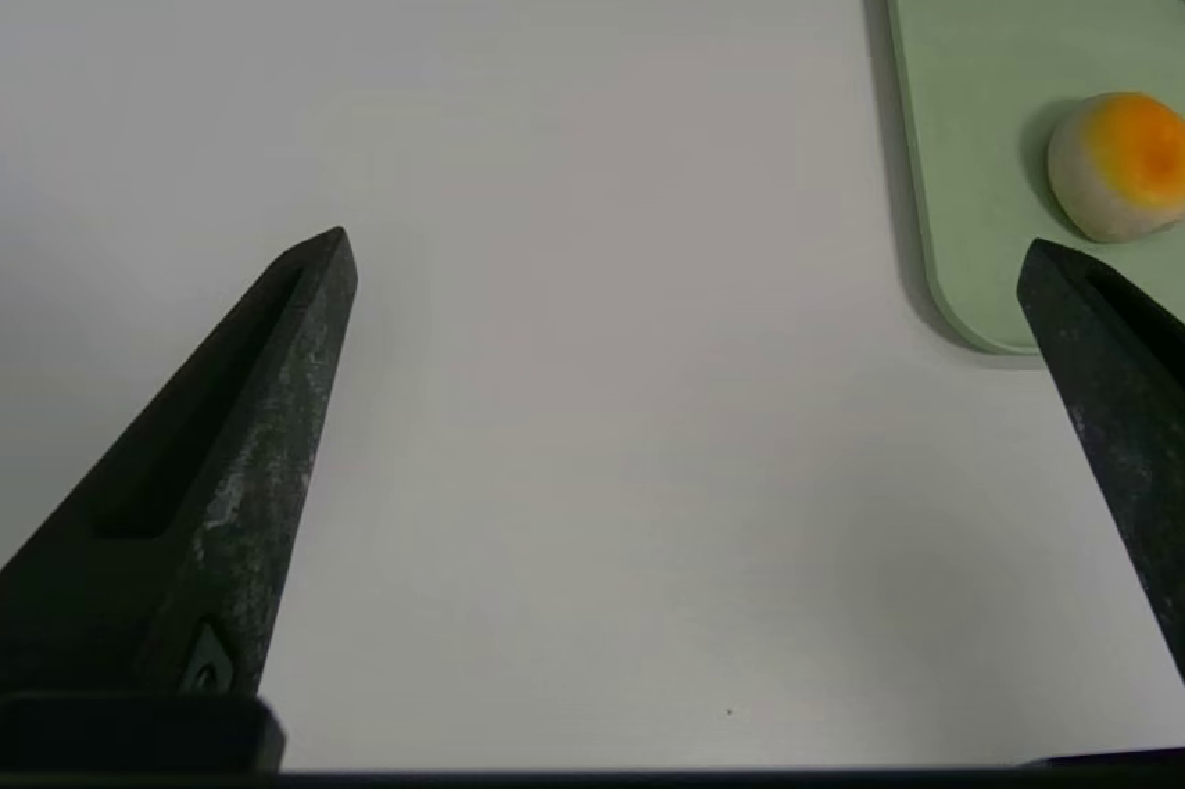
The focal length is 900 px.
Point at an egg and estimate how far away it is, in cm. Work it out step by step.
Position in the image: (1127, 169)
Endpoints: (1098, 96), (1152, 231)
Apparent span = √((1152 − 1098)² + (231 − 96)²) = 145 px
Real span ≈ 6.0 cm
Depth = focal length × real span ÷ apparent span = 900 × 6.0 ÷ 145 = 37.2 cm
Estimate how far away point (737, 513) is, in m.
0.317
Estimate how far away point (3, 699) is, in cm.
6.0
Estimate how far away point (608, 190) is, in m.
0.347
